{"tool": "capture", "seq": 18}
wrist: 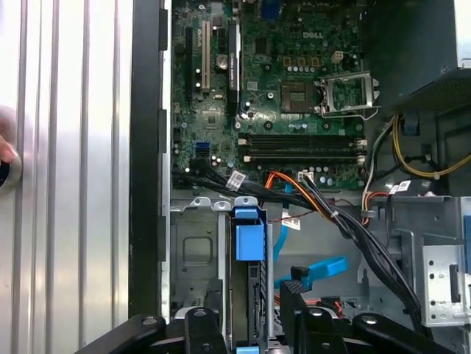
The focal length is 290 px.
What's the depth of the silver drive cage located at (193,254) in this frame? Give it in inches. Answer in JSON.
{"result_in": 14.4}

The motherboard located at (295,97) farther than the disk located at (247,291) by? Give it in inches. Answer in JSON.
{"result_in": 5.9}

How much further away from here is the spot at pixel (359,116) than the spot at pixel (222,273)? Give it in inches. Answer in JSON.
{"result_in": 5.4}

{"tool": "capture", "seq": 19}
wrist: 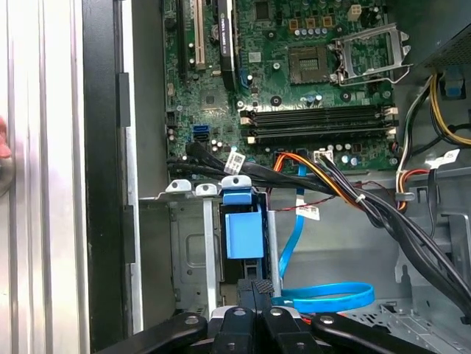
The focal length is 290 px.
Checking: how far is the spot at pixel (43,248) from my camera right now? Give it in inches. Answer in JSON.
{"result_in": 13.2}

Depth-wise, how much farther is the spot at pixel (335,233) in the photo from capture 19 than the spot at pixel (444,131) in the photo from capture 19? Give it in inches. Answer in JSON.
{"result_in": 1.8}

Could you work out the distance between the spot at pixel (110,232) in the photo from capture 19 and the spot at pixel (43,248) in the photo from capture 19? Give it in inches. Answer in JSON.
{"result_in": 9.6}

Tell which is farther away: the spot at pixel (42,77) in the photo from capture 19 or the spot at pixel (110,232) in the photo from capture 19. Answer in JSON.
{"result": "spot at pixel (42,77) in the photo from capture 19"}

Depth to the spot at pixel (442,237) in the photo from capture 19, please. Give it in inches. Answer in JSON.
{"result_in": 11.8}

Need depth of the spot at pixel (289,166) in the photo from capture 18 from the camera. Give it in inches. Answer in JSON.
{"result_in": 14.1}

